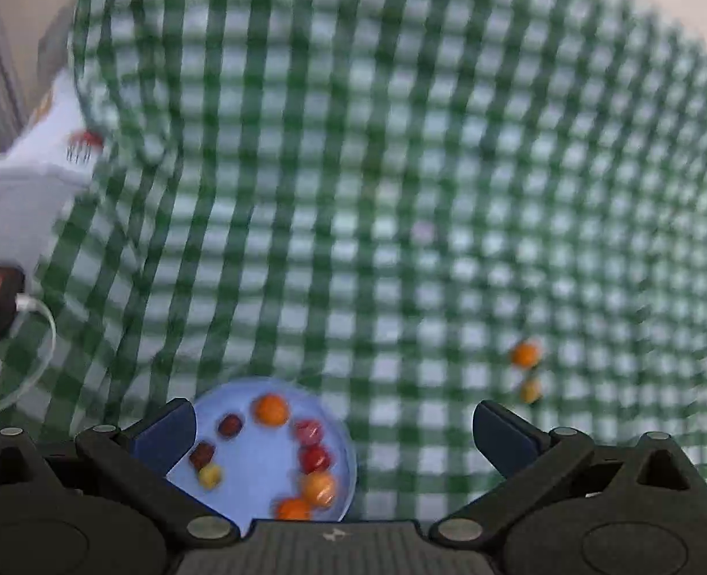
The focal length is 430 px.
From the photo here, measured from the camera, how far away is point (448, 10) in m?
0.483

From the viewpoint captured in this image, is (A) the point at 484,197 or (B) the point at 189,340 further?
(A) the point at 484,197

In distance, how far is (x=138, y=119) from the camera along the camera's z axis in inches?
19.95

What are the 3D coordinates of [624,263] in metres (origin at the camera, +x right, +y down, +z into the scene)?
(0.489, -0.046, 0.657)

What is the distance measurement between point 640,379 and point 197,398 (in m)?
0.653

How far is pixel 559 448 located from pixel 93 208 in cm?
49.5

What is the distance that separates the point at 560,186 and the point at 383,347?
406 millimetres

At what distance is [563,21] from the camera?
1.572ft

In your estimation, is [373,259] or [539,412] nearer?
[539,412]

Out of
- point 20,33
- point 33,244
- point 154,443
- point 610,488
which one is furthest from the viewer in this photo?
point 20,33

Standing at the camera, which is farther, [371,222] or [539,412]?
[371,222]

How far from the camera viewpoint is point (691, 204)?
637 millimetres

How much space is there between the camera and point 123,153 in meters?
0.430

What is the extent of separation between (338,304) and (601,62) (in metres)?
0.555

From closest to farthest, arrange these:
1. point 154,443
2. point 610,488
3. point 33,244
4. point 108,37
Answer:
point 610,488
point 154,443
point 33,244
point 108,37

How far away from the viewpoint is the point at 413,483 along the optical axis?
44.3 centimetres

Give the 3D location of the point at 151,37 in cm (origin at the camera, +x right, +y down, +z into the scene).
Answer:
(-27.6, -35.1, 47.0)

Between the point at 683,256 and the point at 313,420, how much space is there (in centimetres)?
75.1

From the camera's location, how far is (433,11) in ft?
1.590

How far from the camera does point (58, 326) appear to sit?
352 millimetres

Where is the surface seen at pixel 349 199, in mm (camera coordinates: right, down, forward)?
(-5, -133, 638)

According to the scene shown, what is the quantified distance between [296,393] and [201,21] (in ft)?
1.632

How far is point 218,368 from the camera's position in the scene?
0.473m
